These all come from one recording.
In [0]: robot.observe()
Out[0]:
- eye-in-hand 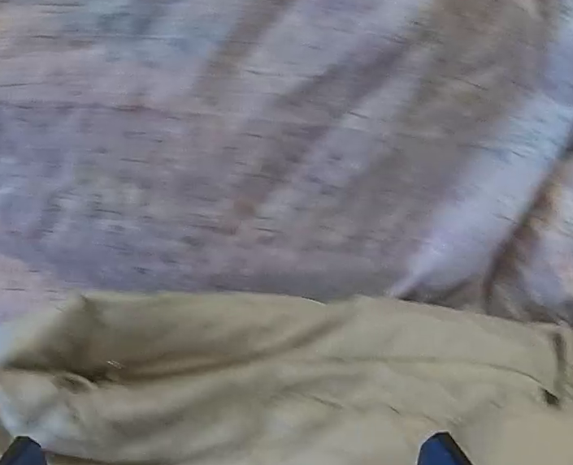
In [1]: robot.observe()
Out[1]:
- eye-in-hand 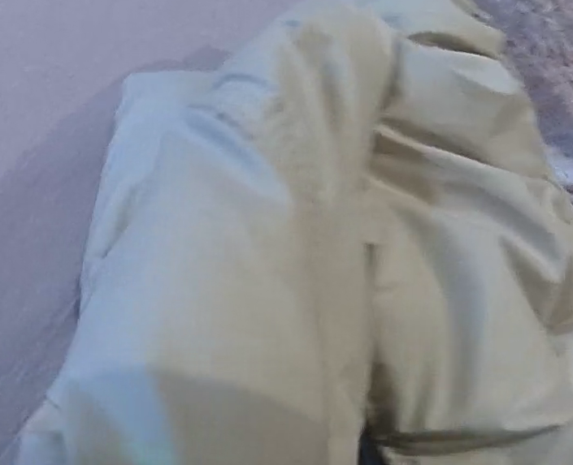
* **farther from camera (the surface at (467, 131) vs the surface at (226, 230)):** the surface at (467, 131)
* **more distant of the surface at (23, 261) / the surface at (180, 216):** the surface at (23, 261)
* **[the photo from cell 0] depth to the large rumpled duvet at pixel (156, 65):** 18 cm
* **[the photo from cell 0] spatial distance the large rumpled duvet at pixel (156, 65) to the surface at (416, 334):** 15 cm
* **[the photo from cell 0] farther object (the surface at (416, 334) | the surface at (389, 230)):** the surface at (389, 230)
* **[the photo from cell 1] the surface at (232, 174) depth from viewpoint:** 9 cm
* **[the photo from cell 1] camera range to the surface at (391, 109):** 13 cm
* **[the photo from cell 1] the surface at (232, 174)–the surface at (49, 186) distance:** 9 cm
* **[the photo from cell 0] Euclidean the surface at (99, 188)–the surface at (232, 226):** 6 cm
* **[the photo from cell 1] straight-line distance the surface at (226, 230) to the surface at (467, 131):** 9 cm
